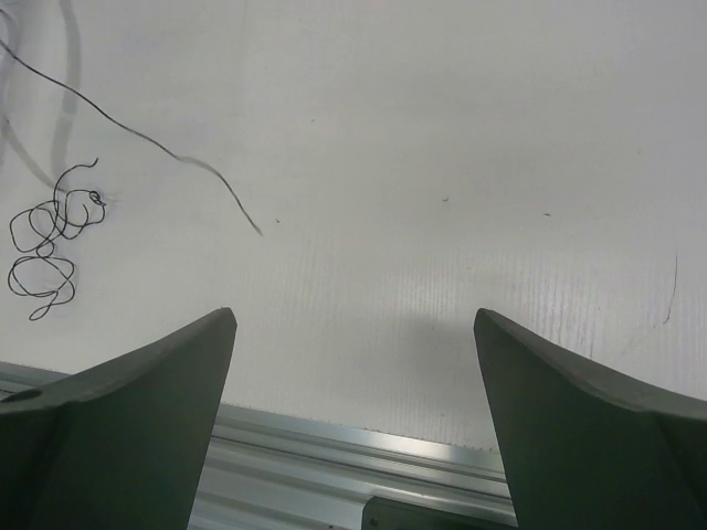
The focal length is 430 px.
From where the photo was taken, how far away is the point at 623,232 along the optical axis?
318mm

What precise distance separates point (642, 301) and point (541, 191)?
0.11 metres

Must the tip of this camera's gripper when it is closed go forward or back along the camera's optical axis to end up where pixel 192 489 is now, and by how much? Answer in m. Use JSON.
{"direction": "back", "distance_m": 0.036}

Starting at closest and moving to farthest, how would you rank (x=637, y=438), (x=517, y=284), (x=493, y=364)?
(x=637, y=438)
(x=493, y=364)
(x=517, y=284)

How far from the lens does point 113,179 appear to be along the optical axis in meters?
0.45

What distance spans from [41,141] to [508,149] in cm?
49.9

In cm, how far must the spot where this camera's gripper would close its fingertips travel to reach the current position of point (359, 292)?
22.0

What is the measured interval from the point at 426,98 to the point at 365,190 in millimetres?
95

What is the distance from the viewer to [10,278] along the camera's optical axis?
473mm

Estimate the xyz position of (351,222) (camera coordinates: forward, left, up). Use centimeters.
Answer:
(37.6, 0.5, 3.5)

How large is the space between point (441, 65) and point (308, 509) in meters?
0.40

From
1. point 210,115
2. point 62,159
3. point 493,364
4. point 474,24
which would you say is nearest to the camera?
point 493,364

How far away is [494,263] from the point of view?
13.35 inches

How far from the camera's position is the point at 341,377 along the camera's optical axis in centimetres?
36.6

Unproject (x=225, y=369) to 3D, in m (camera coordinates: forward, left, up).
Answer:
(0.143, 0.044, -0.035)

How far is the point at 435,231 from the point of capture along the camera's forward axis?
0.35 meters

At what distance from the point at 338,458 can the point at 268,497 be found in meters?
0.07

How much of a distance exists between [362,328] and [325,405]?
74 mm

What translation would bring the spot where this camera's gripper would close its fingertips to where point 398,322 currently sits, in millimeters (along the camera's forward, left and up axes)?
(210, -35, -32)

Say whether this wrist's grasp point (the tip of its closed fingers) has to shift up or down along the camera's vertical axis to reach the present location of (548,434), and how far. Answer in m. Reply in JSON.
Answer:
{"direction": "down", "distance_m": 0.020}

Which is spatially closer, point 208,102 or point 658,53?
point 658,53

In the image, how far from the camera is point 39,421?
0.06 metres

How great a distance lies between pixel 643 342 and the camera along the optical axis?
12.06 inches

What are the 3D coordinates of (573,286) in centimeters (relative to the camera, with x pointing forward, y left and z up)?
(32.2, -16.1, -1.8)

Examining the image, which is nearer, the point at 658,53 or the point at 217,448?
the point at 658,53

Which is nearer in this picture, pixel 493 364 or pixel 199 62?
pixel 493 364

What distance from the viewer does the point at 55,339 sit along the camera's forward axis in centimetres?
44.9
